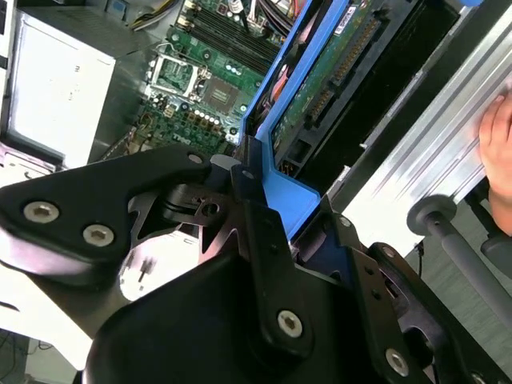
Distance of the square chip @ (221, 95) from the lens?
It's 42.6 cm away.
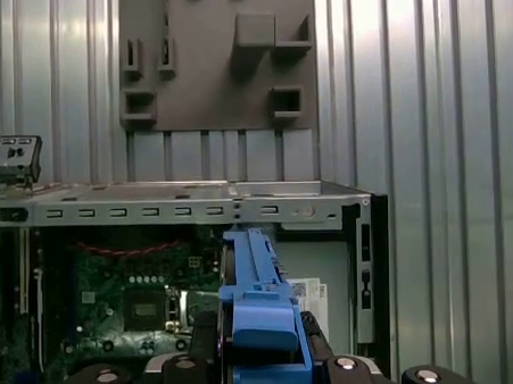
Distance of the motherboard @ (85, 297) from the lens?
It's 45.7 cm away.
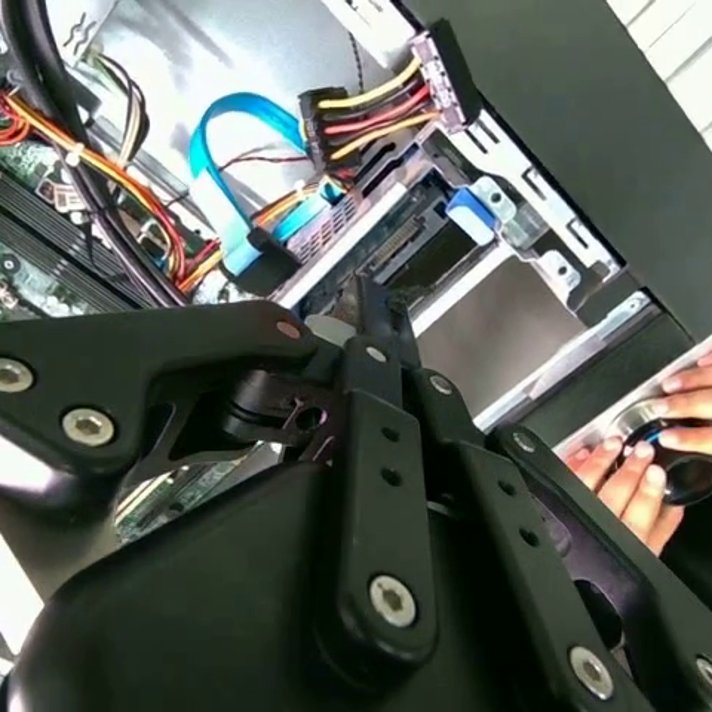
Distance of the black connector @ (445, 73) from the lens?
It's 13.6 cm away.
